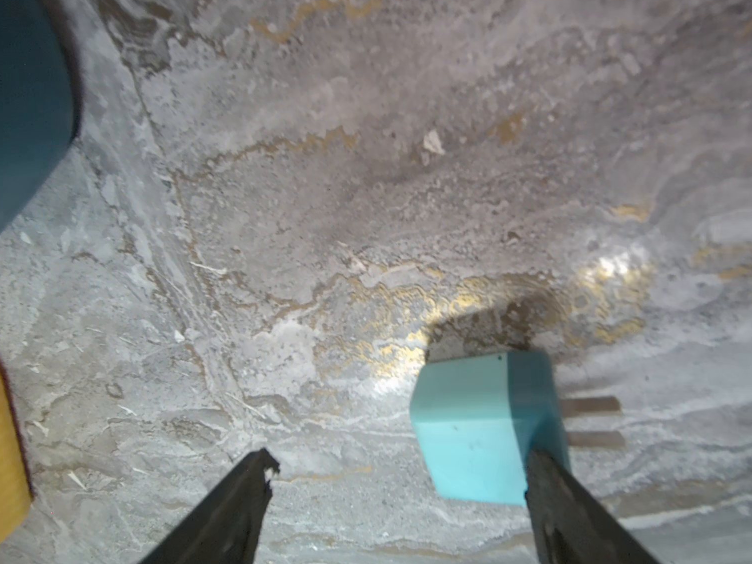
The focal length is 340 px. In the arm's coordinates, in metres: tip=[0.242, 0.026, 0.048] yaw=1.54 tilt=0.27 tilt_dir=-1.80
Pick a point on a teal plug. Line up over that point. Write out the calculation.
Teal plug: at (474, 425)
Spot straight below the gripper: (417, 432)
Offset right in the image ≈ 0.018 m
Offset up in the image ≈ 0.008 m
Image right, in the arm's axes = (cos(yaw), sin(yaw)) = (cos(1.54), sin(1.54)) = (0.031, 1.000)
Image up, in the arm's axes = (-sin(yaw), cos(yaw)) = (-1.000, 0.031)
Move = offset right · image right + offset up · image up = 0.018 · (0.031, 1.000) + 0.008 · (-1.000, 0.031) = (-0.007, 0.018) m
Target = tip + move = (0.242, 0.026) + (-0.007, 0.018) = (0.235, 0.044) m
Distance to move = √((-0.007)² + 0.018²) = 0.019 m
Lined up already (within 0.02 m)? 0.019 < 0.02, so yes
